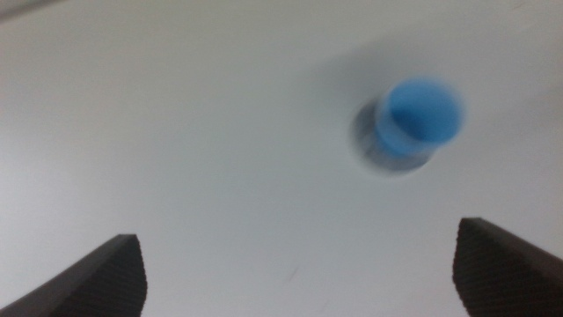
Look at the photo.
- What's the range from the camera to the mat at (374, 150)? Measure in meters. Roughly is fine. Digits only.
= 0.42
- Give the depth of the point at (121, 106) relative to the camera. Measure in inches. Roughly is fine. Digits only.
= 17
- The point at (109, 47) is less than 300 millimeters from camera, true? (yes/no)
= No.
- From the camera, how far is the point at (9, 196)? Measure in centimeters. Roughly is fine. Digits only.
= 41
